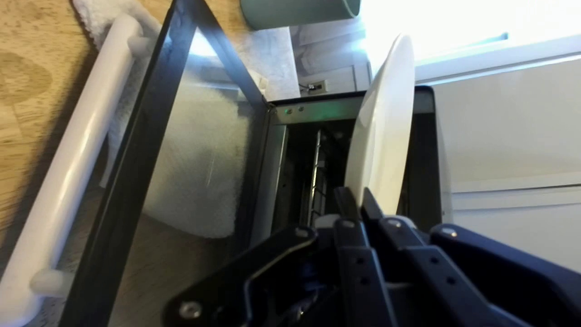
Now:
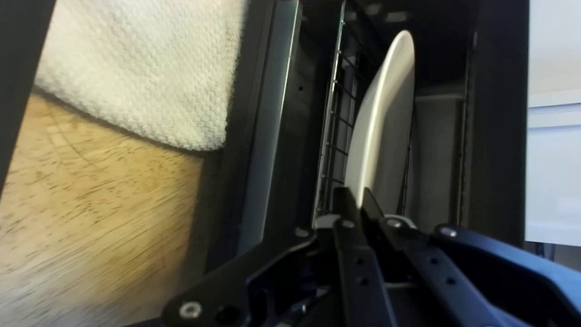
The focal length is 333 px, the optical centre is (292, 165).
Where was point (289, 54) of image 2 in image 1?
[279, 165]
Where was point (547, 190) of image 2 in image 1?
hidden
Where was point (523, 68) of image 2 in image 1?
[435, 191]
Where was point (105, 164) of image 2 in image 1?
[149, 251]
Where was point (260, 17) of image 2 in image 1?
[258, 137]
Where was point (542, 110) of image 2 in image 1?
[475, 193]
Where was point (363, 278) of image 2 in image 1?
on the gripper
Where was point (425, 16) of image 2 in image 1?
hidden
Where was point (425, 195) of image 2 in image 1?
hidden
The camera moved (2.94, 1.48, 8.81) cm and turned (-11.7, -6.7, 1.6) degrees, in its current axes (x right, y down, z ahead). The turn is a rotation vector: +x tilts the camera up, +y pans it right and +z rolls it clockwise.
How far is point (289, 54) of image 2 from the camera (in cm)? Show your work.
Match in image 1: (279, 165)
Lens distortion: small
Without the rotation = (279, 165) rotated by (11.7, 6.7, -1.6) degrees = (317, 96)
Disparity in y = 96 − 54 = 42 px
Pixels from centre = 96 − 165 = -69 px
Depth = (focal length × move down − pixels from centre × move ahead) ÷ disparity = (333 × 1.48 − (-69) × 8.81) ÷ 42 = (492.84 − (-607.89)) ÷ 42 = 1100.73 ÷ 42 = 26.2 cm
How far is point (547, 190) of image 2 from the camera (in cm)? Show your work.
Match in image 1: hidden, so can't triangulate
Estimated depth ≈ 108.2 cm
